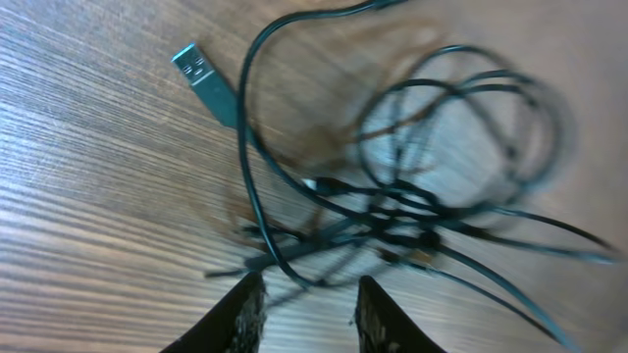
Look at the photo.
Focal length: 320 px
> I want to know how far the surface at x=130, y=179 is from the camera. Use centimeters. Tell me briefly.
Approximately 15.5 cm.
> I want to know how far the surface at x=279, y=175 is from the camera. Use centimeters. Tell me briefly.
Approximately 18.2 cm.
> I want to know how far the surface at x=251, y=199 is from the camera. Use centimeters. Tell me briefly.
Approximately 18.3 cm.
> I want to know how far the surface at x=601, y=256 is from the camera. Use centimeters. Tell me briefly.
Approximately 40.5 cm.
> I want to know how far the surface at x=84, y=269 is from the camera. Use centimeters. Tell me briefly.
Approximately 16.8 cm.
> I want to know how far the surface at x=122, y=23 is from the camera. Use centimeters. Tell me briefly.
Approximately 12.4 cm.
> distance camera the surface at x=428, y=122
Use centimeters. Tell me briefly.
Close to 20.2 cm.
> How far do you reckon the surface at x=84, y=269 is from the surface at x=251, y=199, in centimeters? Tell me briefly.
Straight line: 9.5 cm.
